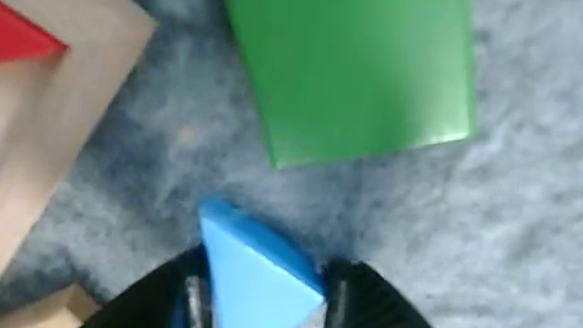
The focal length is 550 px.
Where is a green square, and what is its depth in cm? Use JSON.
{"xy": [358, 52], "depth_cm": 8.7}
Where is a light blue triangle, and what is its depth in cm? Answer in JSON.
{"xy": [253, 290], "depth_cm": 11.0}
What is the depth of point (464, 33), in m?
0.085
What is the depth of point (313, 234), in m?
0.116
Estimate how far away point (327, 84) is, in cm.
9.0
